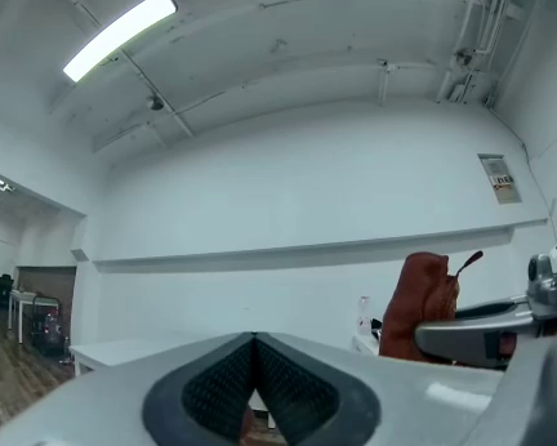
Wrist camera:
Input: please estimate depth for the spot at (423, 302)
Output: roughly 16 cm
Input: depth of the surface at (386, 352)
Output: roughly 16 cm
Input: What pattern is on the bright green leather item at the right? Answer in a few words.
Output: It's plain reddish-brown, not green.
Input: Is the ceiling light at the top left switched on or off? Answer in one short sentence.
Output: The ceiling light is switched on.
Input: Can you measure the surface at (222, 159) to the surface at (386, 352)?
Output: roughly 205 cm
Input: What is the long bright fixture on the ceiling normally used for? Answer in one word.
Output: Lighting
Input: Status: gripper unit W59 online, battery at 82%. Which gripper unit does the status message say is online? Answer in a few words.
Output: Unit W59
